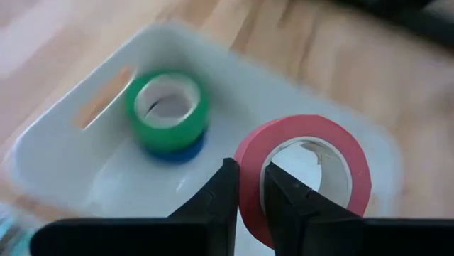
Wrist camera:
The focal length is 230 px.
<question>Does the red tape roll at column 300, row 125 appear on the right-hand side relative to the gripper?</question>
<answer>Yes.</answer>
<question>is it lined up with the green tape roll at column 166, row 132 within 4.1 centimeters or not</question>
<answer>No.</answer>
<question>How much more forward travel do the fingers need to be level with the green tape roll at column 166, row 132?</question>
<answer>Approximately 69 millimeters.</answer>
